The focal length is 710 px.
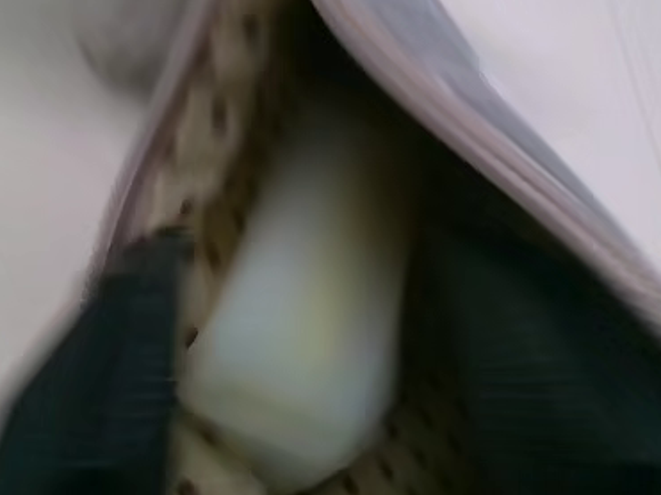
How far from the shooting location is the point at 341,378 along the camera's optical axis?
0.10 meters

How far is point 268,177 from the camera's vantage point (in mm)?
100

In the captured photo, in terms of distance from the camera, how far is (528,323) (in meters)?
0.07

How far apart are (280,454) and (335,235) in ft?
0.10

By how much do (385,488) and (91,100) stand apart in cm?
9.6

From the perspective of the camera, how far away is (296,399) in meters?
0.09

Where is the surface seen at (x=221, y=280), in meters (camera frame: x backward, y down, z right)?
(-0.096, 0.004, -0.015)

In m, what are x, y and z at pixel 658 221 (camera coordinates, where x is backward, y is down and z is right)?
(-0.306, -0.011, 0.134)

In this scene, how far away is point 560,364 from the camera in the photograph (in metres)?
0.07

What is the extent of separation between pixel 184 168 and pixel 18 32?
0.228 feet

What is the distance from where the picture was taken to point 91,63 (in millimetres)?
144

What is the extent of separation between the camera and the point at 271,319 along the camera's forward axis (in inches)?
3.73

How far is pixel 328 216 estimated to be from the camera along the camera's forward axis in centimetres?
9.9

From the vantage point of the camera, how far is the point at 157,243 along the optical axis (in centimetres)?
9.0

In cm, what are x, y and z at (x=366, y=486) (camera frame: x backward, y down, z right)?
(-9.7, 3.2, 0.5)

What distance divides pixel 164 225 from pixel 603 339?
5.4cm

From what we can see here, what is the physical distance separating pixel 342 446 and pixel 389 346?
0.048 feet

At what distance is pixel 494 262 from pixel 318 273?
0.03 m
